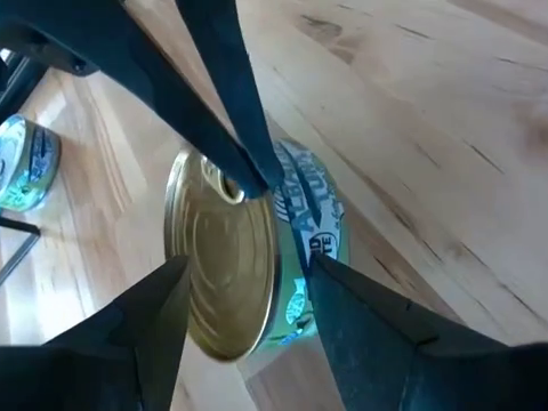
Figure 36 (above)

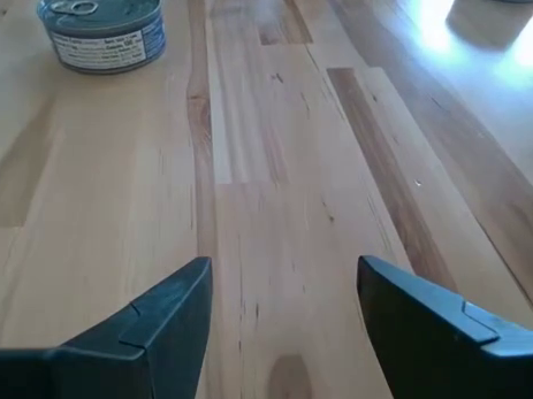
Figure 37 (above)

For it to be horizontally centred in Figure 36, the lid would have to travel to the right.
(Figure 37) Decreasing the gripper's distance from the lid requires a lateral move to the left.
